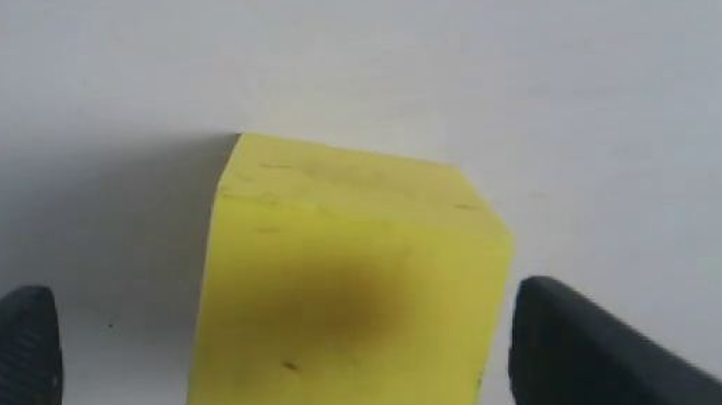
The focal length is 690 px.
Prompt: Where is the large cube left-right relative to the gripper fingers, and how far, in millimeters? Roughly is fine. Spell it out.
Response: fifteen millimetres right

